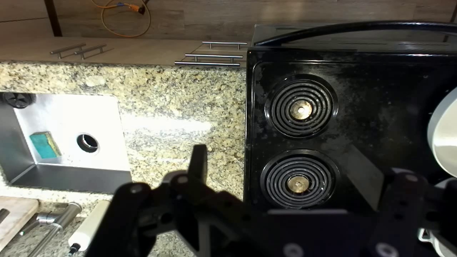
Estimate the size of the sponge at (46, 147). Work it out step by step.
True size ≈ 11.8 cm
Endpoints: (37, 132), (52, 158)
Size in the image = √((52 - 37)² + (158 - 132)²) = 30 px
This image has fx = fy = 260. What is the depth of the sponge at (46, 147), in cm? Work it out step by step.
Distance = focal length · true size / size in the image = 260 · 11.8 / 30 = 102.3 cm
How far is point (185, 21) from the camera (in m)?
1.498
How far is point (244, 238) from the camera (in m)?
0.076
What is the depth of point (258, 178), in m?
0.811
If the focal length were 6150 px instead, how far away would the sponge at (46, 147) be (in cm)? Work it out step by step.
Distance = focal length · true size / size in the image = 6150 · 11.8 / 30 = 2419.0 cm
